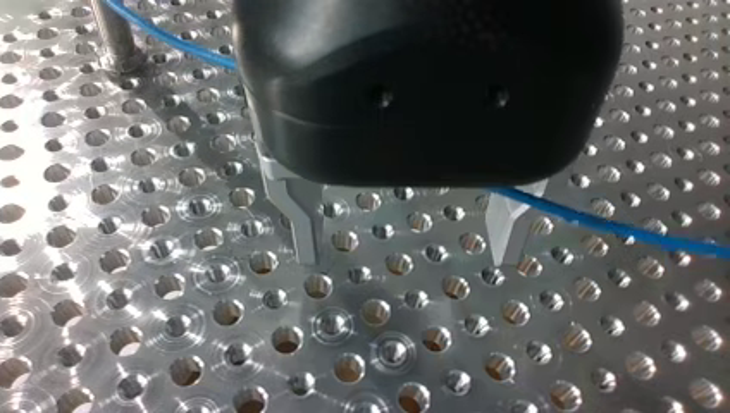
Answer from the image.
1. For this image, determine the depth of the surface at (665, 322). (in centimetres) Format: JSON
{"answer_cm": 17.3}
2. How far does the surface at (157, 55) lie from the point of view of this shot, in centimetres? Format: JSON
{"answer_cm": 22.7}
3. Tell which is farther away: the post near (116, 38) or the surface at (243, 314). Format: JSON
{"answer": "post near (116, 38)"}
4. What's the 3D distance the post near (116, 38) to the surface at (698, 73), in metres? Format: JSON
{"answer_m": 0.271}
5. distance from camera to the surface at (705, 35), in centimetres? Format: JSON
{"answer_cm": 29.0}
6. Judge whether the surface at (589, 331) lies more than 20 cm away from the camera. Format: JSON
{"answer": false}
